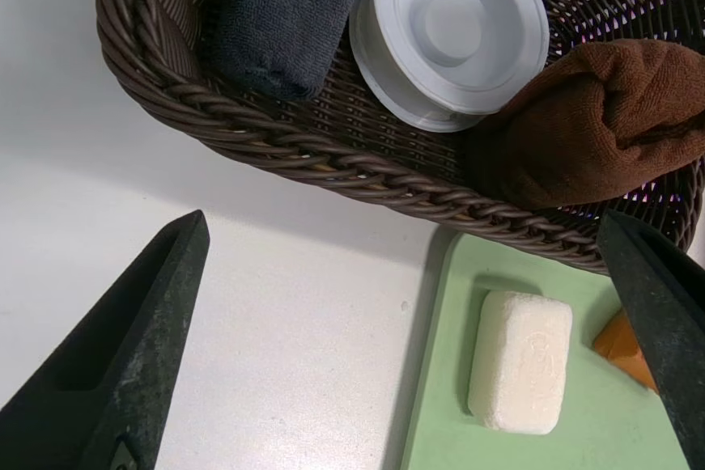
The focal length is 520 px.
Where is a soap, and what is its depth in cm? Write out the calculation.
Pixel: (520, 361)
Edge pixels: (510, 433), (529, 293)
Size in pixels = √((529 − 510)² + (433 − 293)²) = 141 px
Real size ≈ 8.5 cm
Depth = focal length × real size ÷ size in pixels = 520 × 8.5 ÷ 141 = 31.3 cm
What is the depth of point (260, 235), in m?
0.279
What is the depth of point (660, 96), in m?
0.214
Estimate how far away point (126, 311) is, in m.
0.088
